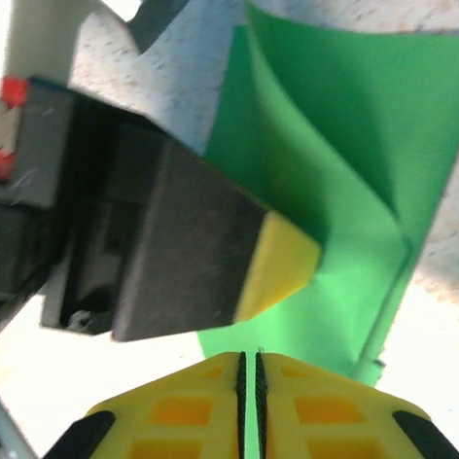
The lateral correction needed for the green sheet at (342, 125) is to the right.
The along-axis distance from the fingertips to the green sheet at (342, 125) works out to 0.065 m.
